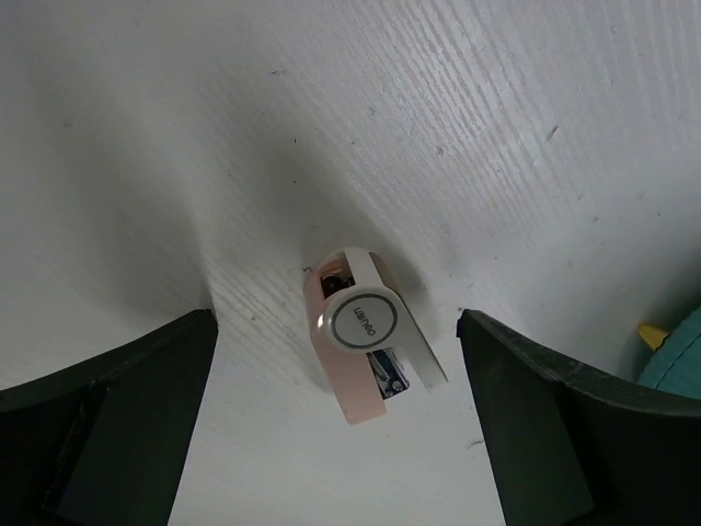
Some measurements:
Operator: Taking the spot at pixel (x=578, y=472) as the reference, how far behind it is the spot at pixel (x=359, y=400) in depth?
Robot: About 8.5 cm
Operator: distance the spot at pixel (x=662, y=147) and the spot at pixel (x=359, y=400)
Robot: About 14.3 cm
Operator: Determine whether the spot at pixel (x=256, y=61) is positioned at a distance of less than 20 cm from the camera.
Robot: Yes
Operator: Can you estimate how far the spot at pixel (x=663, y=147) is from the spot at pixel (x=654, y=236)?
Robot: About 3.8 cm
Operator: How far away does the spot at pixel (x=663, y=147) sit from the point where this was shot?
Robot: About 15.4 cm
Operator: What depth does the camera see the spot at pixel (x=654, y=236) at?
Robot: About 17.4 cm
